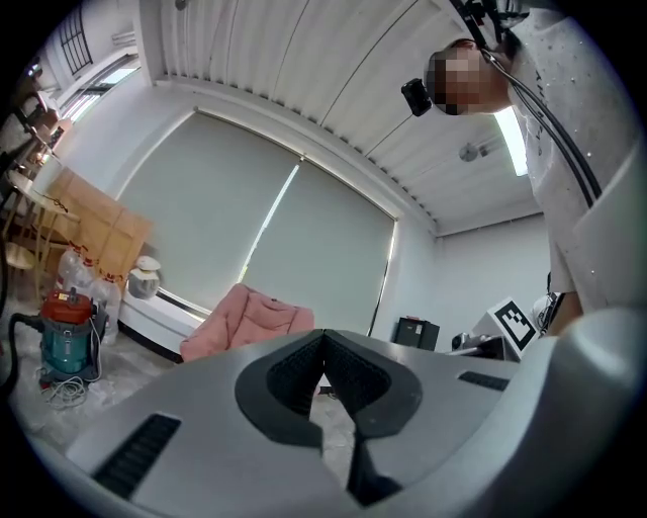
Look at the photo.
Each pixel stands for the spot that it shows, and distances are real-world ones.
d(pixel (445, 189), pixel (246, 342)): 2.92 metres
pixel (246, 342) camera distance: 0.81 metres
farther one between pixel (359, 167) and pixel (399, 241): pixel (399, 241)
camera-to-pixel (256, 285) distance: 1.37 metres
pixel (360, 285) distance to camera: 1.91 metres
